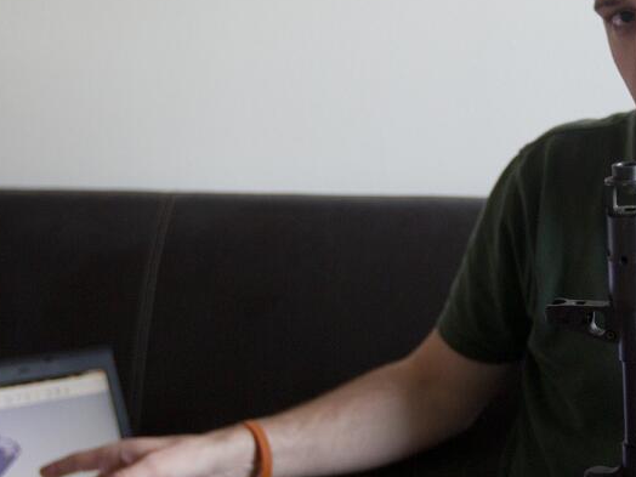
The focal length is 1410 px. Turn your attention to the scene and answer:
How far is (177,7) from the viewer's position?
2.14 meters

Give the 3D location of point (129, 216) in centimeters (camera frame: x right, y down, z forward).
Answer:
(-25, -3, 193)

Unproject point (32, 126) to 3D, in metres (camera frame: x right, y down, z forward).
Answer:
(-0.44, -0.17, 2.24)

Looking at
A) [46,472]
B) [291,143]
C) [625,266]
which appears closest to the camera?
[625,266]

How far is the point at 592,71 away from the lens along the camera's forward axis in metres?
1.94

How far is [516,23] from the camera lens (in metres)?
1.97

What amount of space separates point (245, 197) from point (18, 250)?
314 millimetres

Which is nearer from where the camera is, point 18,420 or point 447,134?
point 18,420

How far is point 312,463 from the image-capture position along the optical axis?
150 centimetres

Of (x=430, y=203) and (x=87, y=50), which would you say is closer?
(x=430, y=203)

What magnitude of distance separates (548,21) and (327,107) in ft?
1.13

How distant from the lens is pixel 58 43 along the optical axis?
2.21 meters

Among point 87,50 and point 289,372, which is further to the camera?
point 87,50

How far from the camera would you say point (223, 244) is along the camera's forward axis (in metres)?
1.86

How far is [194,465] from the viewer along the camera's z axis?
142 cm

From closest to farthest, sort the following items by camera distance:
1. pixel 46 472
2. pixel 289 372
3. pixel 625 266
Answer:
pixel 625 266
pixel 46 472
pixel 289 372

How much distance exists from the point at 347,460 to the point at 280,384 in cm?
25

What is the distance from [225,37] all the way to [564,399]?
925 millimetres

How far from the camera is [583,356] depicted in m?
1.38

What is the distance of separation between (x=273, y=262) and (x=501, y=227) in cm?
41

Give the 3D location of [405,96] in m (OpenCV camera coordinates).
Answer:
(0.13, -0.20, 2.03)

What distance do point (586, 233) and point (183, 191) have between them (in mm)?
760

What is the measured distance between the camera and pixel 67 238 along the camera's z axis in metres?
1.94
